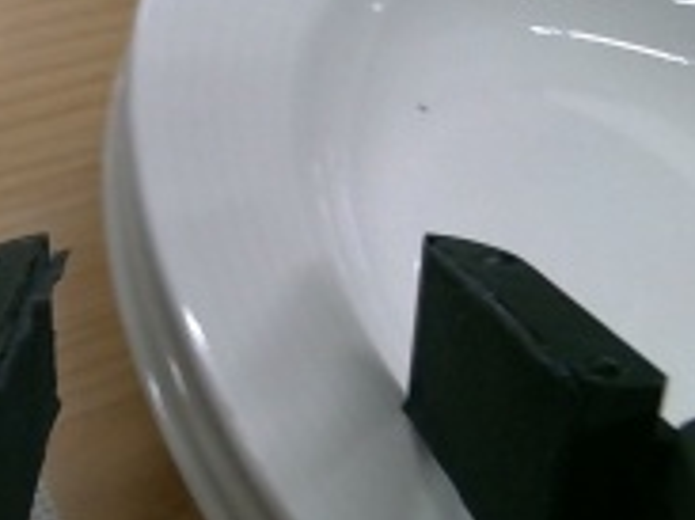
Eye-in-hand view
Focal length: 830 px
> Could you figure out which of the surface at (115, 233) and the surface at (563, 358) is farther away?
the surface at (115, 233)
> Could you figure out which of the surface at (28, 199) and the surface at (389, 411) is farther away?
the surface at (28, 199)
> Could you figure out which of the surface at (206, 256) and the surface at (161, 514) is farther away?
the surface at (161, 514)
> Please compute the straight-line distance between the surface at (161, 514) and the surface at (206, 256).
approx. 52 mm
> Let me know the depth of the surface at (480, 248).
approx. 98 mm
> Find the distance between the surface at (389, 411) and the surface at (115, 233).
approx. 48 mm
